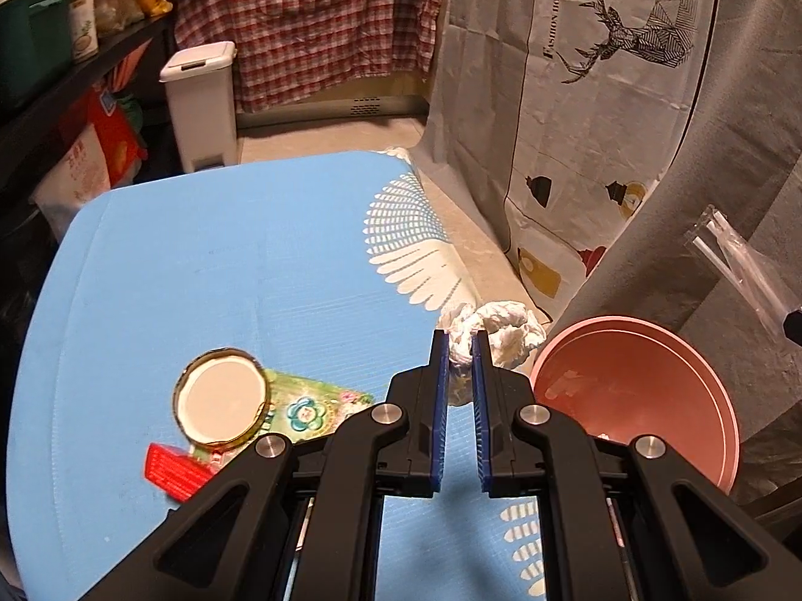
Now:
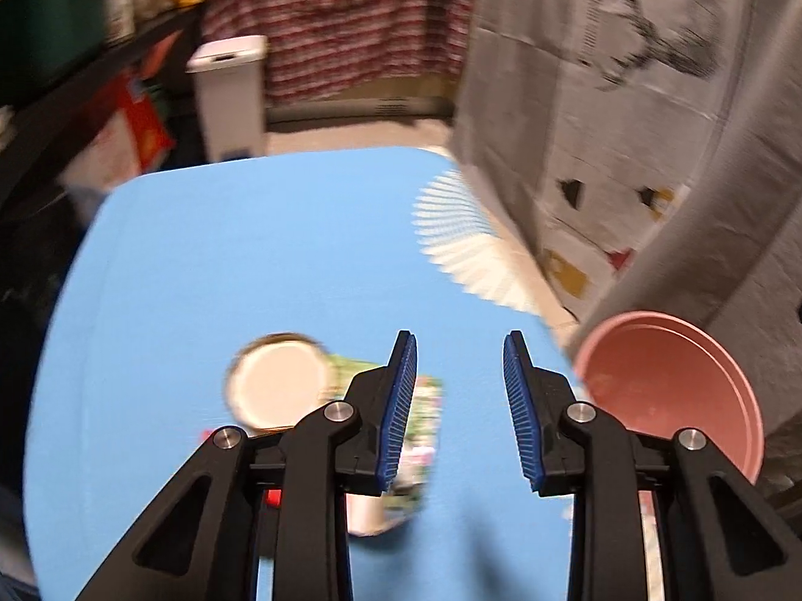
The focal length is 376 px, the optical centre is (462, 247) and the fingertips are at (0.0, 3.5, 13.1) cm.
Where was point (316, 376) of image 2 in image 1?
[257, 390]
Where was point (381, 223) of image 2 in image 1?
[331, 233]
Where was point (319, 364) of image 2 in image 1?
[259, 379]
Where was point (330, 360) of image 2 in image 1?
[264, 375]
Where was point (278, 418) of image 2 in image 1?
[219, 433]
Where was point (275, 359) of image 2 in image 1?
[215, 375]
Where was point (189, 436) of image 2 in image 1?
[143, 448]
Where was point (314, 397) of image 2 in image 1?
[253, 412]
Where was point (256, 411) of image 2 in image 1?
[198, 426]
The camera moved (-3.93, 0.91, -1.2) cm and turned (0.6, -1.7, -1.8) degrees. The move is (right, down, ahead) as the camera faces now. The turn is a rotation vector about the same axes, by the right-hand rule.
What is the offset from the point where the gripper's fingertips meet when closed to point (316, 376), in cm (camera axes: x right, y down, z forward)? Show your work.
Same point in image 1: (257, 390)
Lens distortion: too large to triangulate
Depth by eye: about 22.3 cm
Right of the camera: about -9.6 cm
Down from the camera: about 8.5 cm
Offset = (right, down, depth) - fingertips = (-9.6, 8.5, 22.3) - (0.0, 3.5, 13.1) = (-9.6, 5.0, 9.2) cm
Would closing now pinch that exact spot? no
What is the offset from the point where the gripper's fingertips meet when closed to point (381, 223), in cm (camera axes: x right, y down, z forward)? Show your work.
Same point in image 1: (331, 233)
Lens distortion: too large to triangulate
Depth by eye: about 37.2 cm
Right of the camera = (x - centre x) * depth / focal length = (381 - 462) * 37.2 / 376 = -8.0 cm
Down from the camera = (y - centre y) * depth / focal length = (223 - 247) * 37.2 / 376 = -2.4 cm
Offset = (right, down, depth) - fingertips = (-8.0, -2.4, 37.2) - (0.0, 3.5, 13.1) = (-8.0, -5.9, 24.1) cm
Would closing now pinch that exact spot? no
